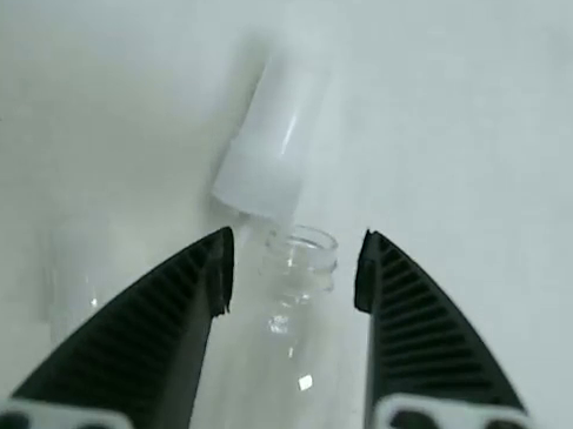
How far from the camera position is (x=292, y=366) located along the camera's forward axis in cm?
18.2

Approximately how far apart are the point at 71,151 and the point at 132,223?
2.9 cm

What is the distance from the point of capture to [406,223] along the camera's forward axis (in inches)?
7.05

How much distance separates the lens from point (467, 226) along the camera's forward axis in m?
0.178

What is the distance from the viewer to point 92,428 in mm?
73

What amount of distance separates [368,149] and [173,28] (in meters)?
0.073

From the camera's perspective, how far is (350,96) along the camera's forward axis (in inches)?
6.63

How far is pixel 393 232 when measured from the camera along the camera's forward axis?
0.576ft

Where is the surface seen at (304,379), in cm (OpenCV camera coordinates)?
(0.6, 5.6, 18.4)

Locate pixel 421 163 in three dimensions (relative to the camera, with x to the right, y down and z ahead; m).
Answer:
(0.044, -0.017, 0.175)

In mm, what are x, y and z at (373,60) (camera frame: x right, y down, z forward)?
(28, -49, 167)

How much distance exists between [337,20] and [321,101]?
0.025 meters

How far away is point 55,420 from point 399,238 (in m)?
0.125

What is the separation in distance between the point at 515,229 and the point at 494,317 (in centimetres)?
3.1

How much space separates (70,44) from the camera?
0.505ft

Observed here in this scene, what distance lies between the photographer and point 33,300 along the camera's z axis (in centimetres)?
17.1

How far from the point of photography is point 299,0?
16.0cm

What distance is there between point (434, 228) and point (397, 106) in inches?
1.67
